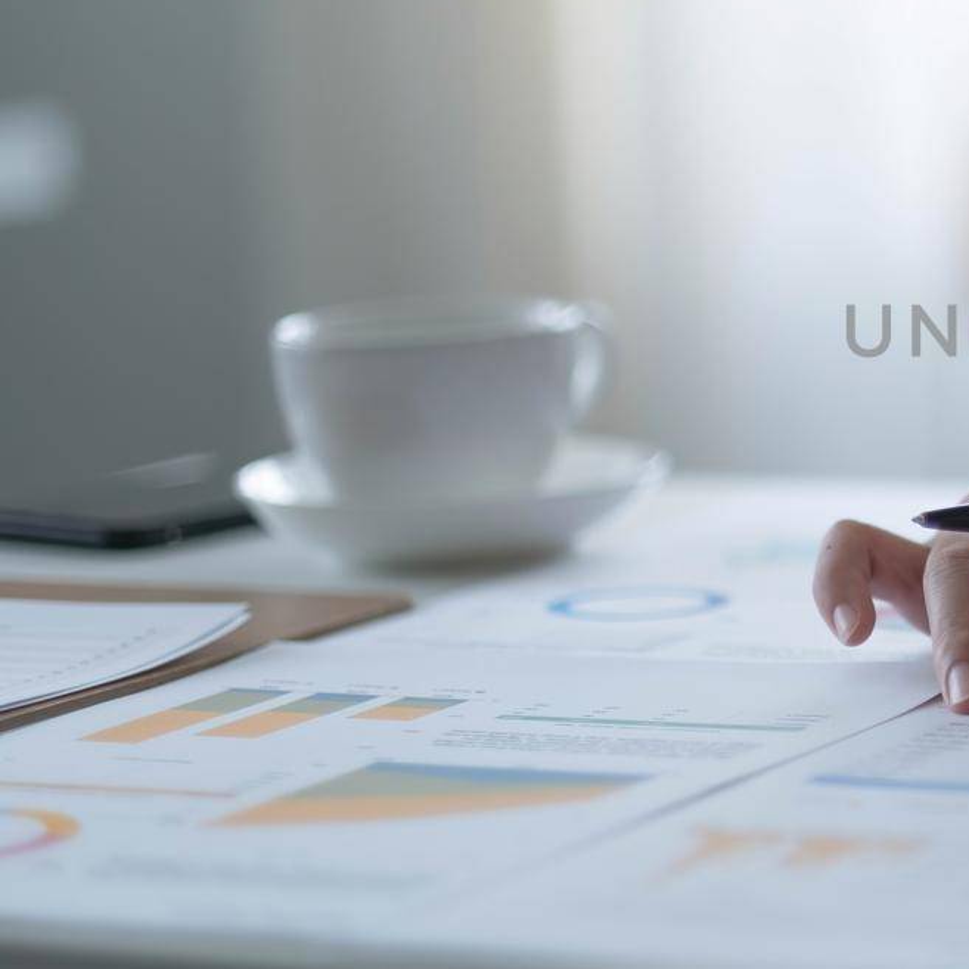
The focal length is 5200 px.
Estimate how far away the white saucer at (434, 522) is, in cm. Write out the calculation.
Opposite edges: (235, 492), (666, 471)
Physical size ≈ 13.7 cm
Apparent size = √((666 - 235)² + (492 - 471)²) = 432 px
Distance from the camera = focal length × physical size / apparent size = 5200 × 13.7 / 432 = 164.9 cm
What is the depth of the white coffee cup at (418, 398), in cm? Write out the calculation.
Opposite edges: (273, 381), (603, 371)
Physical size ≈ 10.6 cm
Apparent size = √((603 - 273)² + (381 - 371)²) = 330 px
Distance from the camera = focal length × physical size / apparent size = 5200 × 10.6 / 330 = 167.0 cm
